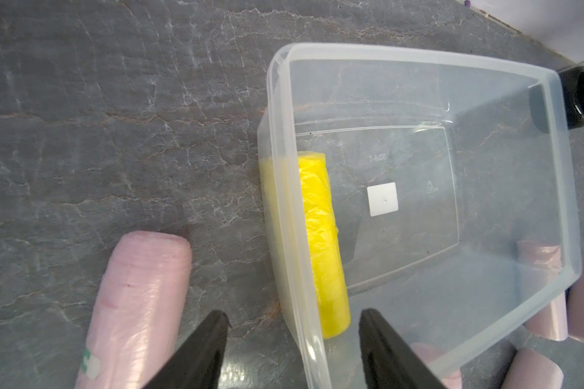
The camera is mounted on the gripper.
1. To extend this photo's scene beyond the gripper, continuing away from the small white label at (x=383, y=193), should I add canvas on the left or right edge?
left
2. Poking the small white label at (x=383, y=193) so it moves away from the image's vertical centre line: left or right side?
left
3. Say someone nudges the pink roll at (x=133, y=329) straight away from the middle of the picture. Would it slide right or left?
left
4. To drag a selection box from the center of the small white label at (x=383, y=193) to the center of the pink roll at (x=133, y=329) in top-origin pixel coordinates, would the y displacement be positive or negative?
positive
